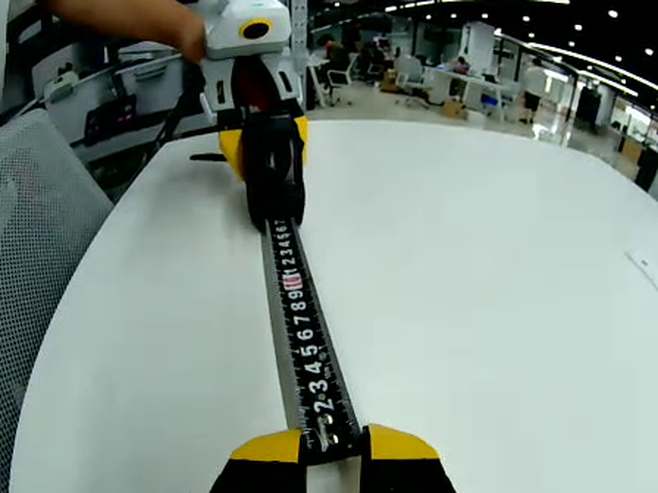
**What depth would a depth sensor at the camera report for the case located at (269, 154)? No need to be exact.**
Roughly 0.23 m

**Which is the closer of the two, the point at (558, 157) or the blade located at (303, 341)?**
The blade located at (303, 341)

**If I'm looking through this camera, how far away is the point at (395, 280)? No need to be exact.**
Roughly 0.20 m

